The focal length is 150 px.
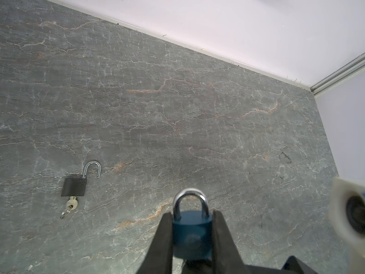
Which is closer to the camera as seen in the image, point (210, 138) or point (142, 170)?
point (142, 170)

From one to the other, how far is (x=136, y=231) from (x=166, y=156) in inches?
5.70

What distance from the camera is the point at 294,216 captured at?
1.291 feet

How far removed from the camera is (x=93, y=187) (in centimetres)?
29.0

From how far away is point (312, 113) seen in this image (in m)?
0.570

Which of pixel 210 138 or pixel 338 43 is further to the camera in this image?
pixel 338 43

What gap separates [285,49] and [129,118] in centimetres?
55.0

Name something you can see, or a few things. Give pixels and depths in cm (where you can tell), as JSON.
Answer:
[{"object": "grey stone table", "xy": [180, 106], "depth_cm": 40.2}, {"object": "black padlock", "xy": [74, 186], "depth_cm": 27.2}, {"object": "key", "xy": [71, 203], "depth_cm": 26.9}, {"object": "blue padlock", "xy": [192, 233], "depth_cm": 7.6}, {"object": "silver shackle", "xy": [190, 199]}]

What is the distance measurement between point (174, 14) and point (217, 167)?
1.351 ft

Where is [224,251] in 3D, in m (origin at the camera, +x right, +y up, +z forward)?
(0.017, -0.043, 0.062)

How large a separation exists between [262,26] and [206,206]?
0.547 metres

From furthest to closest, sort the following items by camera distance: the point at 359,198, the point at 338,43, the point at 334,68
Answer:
the point at 334,68 → the point at 338,43 → the point at 359,198

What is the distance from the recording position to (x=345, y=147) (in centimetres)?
51.3

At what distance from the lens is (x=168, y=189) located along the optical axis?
0.326 m

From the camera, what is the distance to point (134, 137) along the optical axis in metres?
0.341

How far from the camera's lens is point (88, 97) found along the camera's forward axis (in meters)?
0.341

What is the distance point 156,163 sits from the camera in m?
0.337

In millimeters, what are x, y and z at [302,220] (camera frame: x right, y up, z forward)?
(320, -206, 398)
